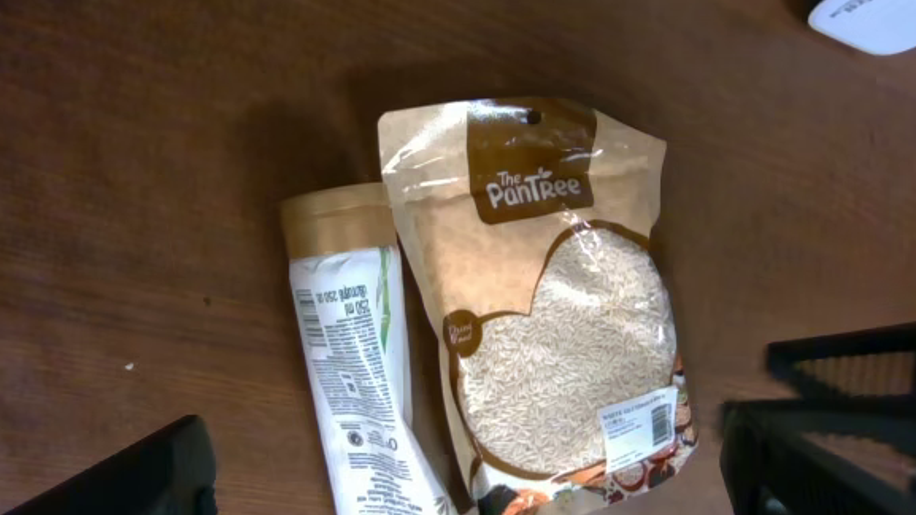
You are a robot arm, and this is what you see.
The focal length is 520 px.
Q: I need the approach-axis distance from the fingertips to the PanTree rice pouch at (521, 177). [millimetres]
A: 193
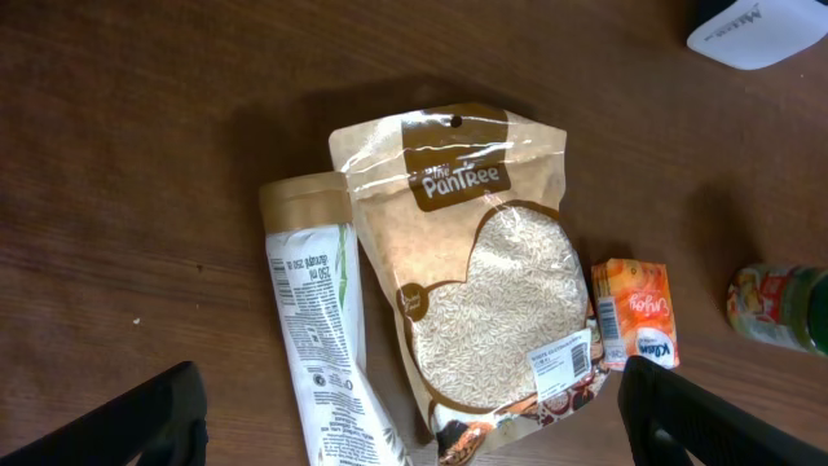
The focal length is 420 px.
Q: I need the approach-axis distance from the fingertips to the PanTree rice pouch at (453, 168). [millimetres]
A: 193
